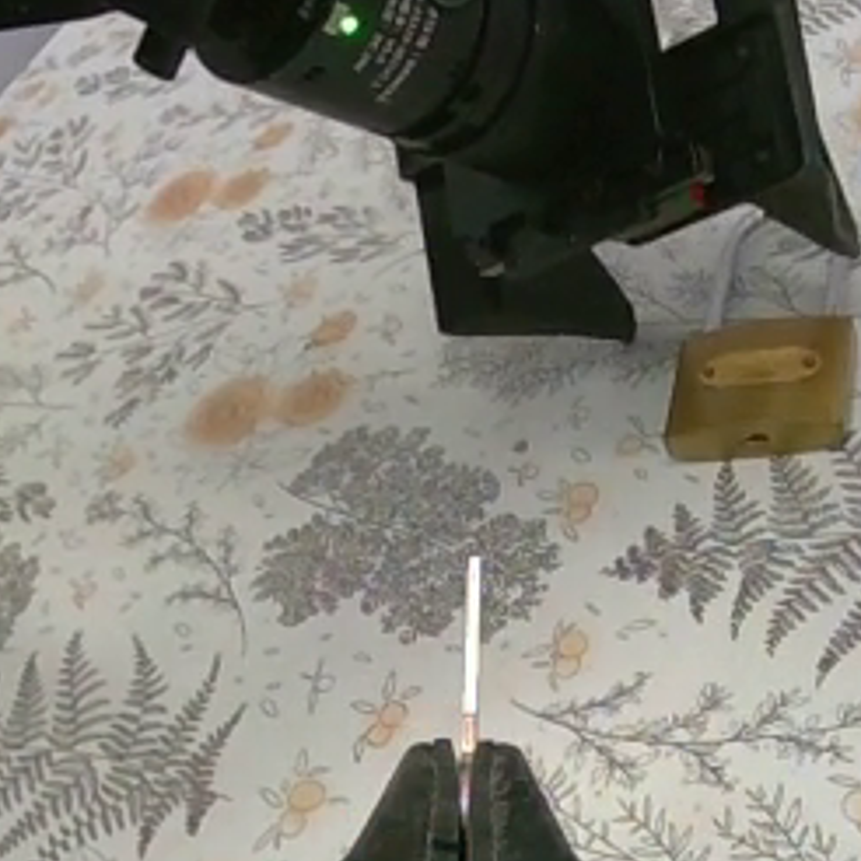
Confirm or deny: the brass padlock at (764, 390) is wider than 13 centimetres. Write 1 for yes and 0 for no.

0

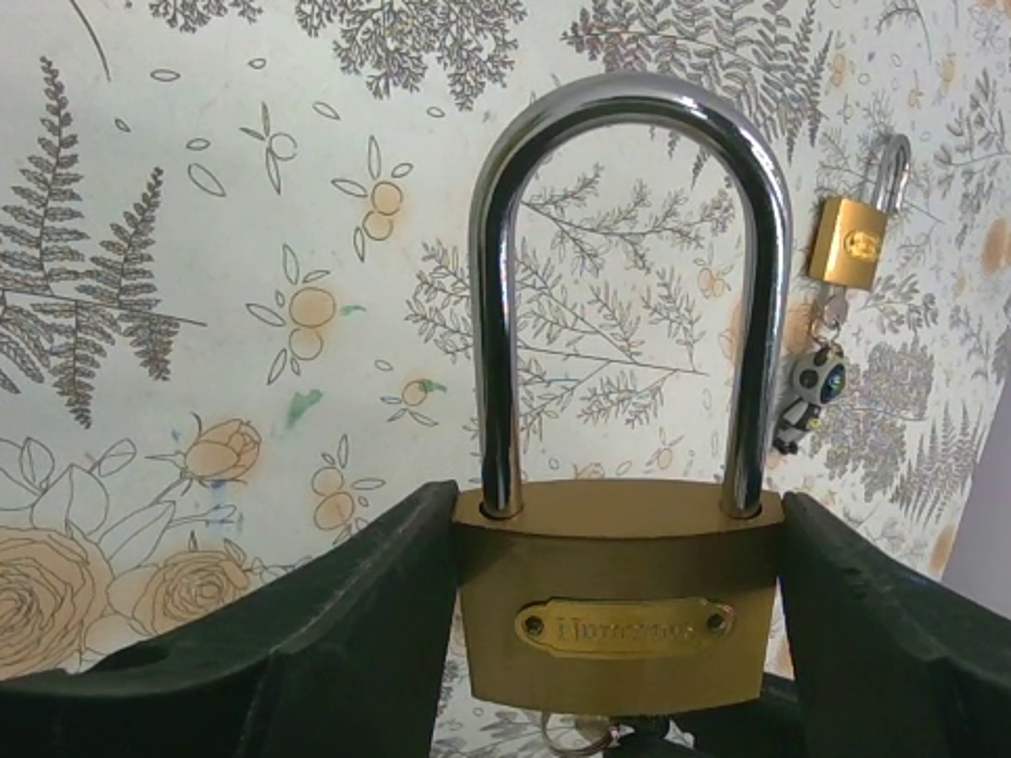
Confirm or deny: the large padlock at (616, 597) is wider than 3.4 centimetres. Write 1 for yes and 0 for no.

1

